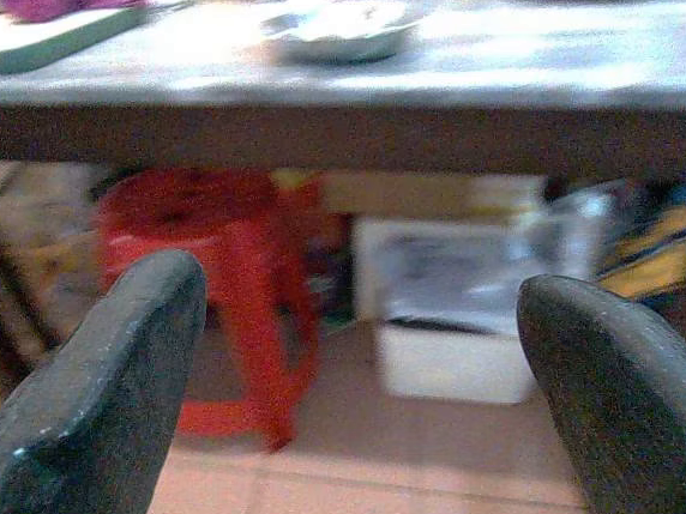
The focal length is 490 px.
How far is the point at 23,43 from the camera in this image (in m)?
0.48

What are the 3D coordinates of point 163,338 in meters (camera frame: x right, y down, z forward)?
(-0.029, 0.013, 0.076)

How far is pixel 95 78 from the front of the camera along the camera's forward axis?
464 millimetres

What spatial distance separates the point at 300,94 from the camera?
414 millimetres

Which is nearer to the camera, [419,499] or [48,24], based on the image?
[48,24]

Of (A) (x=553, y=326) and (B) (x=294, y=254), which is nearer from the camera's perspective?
(A) (x=553, y=326)

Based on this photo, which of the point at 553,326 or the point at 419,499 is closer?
the point at 553,326

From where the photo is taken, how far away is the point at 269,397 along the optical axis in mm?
854

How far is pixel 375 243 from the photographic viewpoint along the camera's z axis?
3.444 ft

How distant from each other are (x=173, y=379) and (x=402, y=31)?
42.9 centimetres

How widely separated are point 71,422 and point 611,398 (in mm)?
73

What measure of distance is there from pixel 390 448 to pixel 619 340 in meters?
0.94

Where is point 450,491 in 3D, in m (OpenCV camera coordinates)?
(0.194, 0.425, 0.874)

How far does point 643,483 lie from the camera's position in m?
0.06

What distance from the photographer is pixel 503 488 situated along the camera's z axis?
0.88 m

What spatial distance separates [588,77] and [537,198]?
0.64 metres

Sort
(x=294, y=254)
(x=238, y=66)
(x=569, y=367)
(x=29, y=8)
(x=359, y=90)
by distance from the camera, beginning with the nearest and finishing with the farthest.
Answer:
(x=569, y=367)
(x=359, y=90)
(x=238, y=66)
(x=29, y=8)
(x=294, y=254)

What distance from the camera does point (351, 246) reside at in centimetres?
110.3

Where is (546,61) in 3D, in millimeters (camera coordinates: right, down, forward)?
(192, -185, 454)

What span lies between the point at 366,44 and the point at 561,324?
0.39 m

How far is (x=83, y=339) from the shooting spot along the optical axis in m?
0.07

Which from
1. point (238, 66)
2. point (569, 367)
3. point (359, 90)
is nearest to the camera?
point (569, 367)
